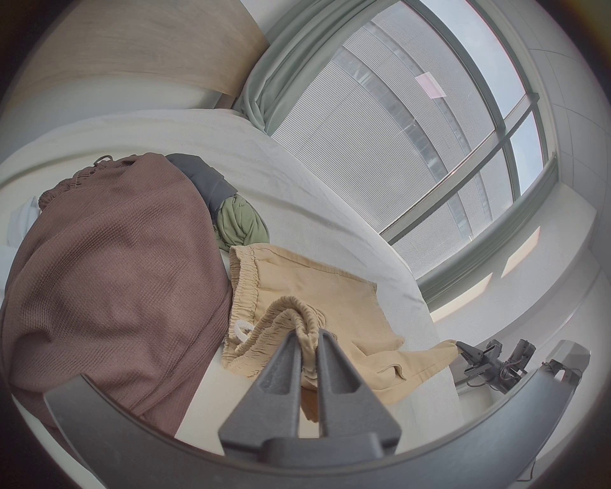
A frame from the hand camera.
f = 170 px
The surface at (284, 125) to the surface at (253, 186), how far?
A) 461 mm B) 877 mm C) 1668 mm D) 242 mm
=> B
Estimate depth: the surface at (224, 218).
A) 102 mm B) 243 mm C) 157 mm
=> B
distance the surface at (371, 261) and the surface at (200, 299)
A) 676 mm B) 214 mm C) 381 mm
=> A
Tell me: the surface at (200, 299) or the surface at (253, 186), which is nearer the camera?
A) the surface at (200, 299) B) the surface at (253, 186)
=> A
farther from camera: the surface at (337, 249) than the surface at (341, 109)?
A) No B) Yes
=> A
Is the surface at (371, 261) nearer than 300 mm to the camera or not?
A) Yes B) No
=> B
